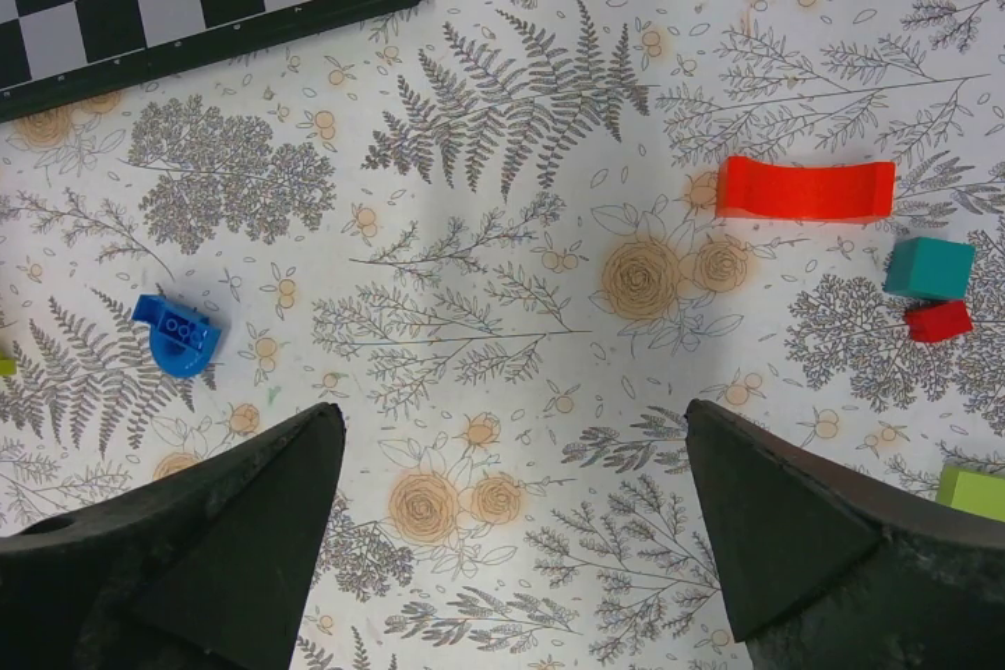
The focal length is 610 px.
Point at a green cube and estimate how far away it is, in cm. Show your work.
Position in the image: (931, 261)
Edge pixels: (925, 297), (934, 239)
Size in pixels = sqrt((934 - 925)**2 + (297 - 239)**2) = 59 px
Actual size ~ 2.7 cm
Depth = focal length * actual size / size in pixels = 610 * 2.7 / 59 = 27.9 cm
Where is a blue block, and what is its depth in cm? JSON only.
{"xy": [183, 335], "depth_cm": 33.2}
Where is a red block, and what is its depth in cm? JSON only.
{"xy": [940, 321], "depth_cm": 28.5}
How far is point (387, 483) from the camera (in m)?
0.339
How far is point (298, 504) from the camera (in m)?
0.120
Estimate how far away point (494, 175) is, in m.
0.325
